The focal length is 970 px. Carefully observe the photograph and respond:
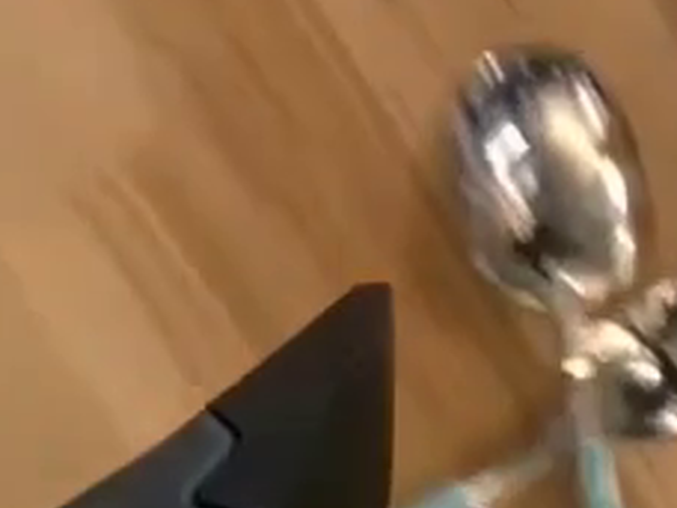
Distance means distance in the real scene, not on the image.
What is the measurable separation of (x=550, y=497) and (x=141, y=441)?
3.20 inches

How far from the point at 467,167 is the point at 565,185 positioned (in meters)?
0.020

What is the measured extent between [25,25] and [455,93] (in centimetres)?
8.3

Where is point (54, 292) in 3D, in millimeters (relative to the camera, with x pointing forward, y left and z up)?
(196, 53, -7)

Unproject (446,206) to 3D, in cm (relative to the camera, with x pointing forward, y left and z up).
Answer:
(19.1, -2.2, 1.0)

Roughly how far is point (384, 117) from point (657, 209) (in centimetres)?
5.8

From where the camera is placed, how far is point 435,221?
19.1 cm

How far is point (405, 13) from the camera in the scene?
187 millimetres

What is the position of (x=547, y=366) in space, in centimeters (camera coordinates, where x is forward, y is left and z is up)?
(19.3, -4.2, -2.2)

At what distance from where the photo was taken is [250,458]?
0.069 metres

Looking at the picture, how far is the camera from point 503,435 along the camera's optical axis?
0.194 meters

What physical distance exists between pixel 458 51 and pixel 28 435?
0.364ft

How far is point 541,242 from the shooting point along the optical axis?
19.0 cm

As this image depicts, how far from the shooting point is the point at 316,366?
0.084m

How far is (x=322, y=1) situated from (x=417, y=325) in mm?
66

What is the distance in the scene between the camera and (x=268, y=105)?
0.190m

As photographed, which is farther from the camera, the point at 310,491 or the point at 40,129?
the point at 40,129

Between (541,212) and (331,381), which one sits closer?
(331,381)

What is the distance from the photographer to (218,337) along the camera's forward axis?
0.195 metres

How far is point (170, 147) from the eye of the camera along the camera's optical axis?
0.192 metres

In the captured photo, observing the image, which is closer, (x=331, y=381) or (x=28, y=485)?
(x=331, y=381)
